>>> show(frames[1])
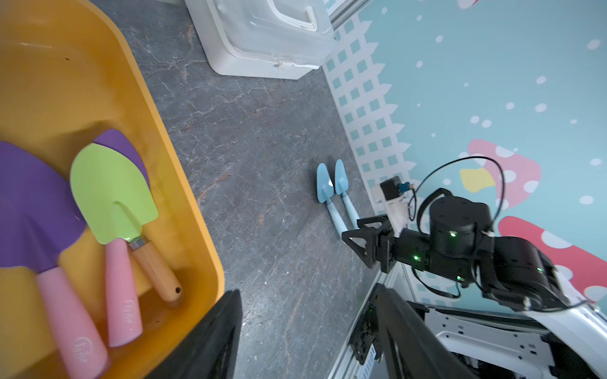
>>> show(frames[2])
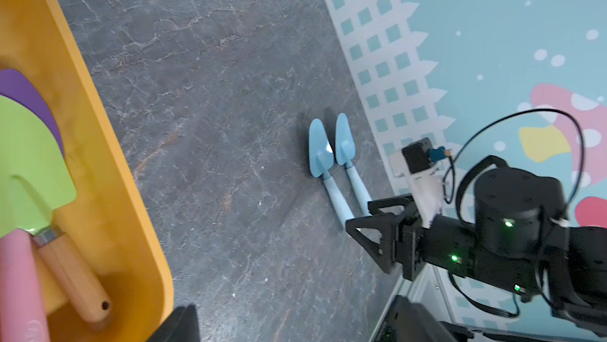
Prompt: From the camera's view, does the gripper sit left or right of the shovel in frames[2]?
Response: right

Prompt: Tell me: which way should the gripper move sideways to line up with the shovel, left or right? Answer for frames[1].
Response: left

